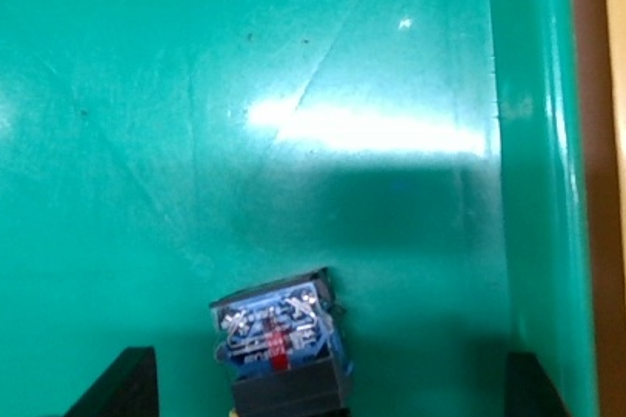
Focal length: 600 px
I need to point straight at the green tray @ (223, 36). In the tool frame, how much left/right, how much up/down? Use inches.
1.6 left, 3.7 up
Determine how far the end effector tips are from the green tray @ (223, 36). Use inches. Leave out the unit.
4.6
